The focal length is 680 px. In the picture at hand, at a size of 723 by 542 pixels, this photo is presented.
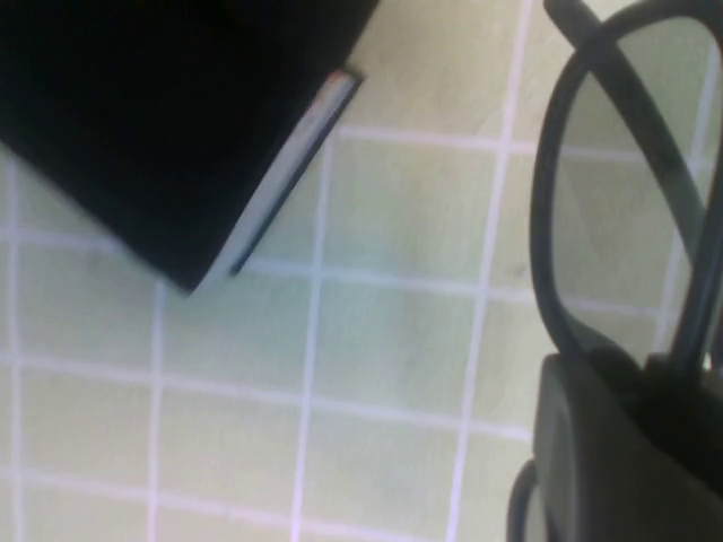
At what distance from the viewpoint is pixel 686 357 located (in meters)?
0.113

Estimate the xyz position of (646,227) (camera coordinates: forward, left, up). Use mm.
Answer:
(171, -71, 14)

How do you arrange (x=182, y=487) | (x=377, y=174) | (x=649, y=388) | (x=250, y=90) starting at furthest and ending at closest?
(x=182, y=487), (x=377, y=174), (x=250, y=90), (x=649, y=388)

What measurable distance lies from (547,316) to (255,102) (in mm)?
95

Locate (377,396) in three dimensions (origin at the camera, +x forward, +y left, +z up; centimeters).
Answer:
(20.6, -0.6, -3.4)

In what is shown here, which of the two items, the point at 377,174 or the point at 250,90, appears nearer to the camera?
the point at 250,90

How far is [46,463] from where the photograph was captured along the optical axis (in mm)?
229

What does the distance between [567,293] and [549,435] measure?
0.271ft

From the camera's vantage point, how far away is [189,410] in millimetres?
217

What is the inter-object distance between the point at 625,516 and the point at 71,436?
0.200 metres

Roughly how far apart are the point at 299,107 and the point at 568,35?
7.7cm

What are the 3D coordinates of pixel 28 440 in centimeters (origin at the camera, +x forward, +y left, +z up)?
(22.8, 10.9, -5.1)

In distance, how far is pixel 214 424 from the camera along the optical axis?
217 millimetres

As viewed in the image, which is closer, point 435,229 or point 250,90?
point 250,90

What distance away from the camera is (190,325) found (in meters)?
0.212

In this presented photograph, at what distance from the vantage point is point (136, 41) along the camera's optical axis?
0.154m

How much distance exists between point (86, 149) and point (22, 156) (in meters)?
0.019

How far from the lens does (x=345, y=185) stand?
0.640 ft

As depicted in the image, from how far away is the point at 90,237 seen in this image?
0.207 metres

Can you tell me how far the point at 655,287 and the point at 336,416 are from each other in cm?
9.8

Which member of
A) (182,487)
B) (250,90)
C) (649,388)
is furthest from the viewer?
(182,487)

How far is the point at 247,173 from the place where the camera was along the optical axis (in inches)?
6.00

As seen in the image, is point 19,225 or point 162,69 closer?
point 162,69
